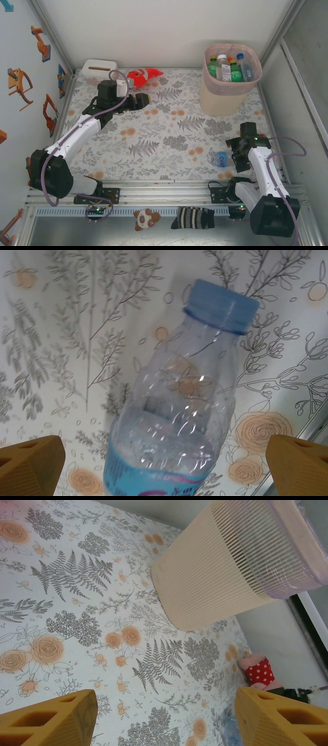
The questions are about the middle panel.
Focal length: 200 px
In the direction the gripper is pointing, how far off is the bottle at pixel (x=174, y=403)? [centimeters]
3.4 centimeters
